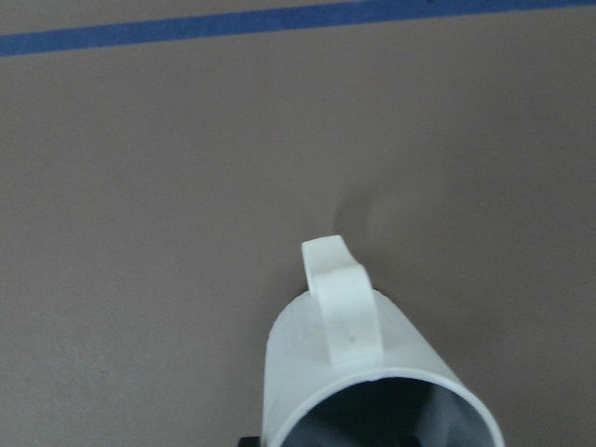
deeper object, the spot at (159, 221) vs the spot at (433, 364): spot at (159, 221)
the spot at (494, 107) range from camera (cm): 21
estimated 3D distance, the spot at (47, 201) to the spot at (195, 273) (cm): 9
estimated depth of the spot at (195, 273) (cm): 24
measured depth of the spot at (47, 201) (cm): 24
the spot at (453, 171) distance from lens (cm): 21
